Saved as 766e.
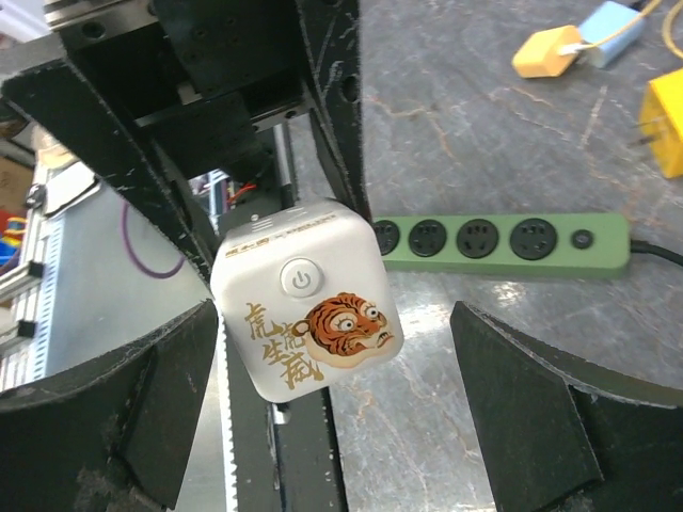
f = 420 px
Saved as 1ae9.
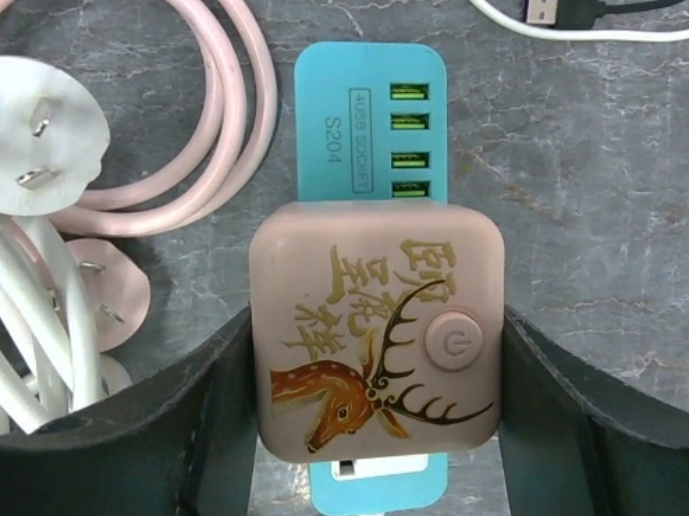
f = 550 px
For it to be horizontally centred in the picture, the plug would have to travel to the right.
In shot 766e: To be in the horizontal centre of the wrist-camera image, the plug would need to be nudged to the left.
